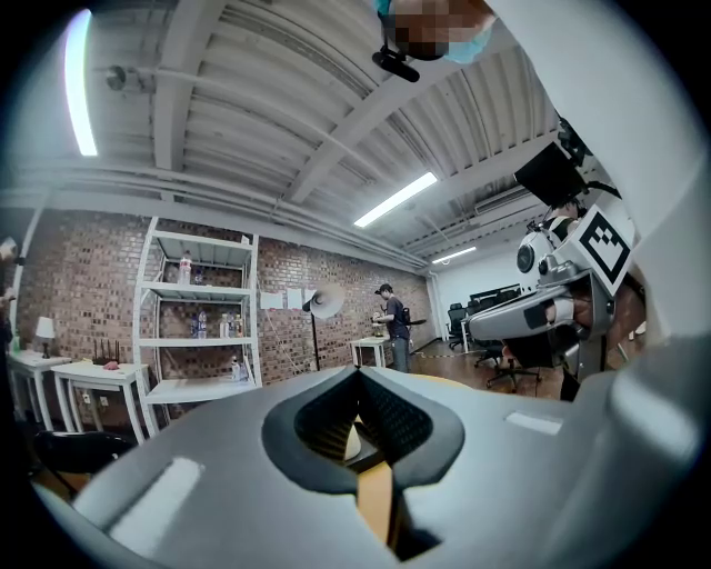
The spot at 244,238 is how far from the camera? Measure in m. Roughly 1.388 meters.
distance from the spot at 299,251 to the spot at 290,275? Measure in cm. Roughly 42.6 centimeters.
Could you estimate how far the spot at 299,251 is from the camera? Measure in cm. Roughly 250.3 centimeters.
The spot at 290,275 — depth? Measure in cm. Roughly 231.2 centimeters.
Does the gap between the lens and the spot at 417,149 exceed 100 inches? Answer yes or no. No.
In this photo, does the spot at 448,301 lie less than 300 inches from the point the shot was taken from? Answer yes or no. Yes.
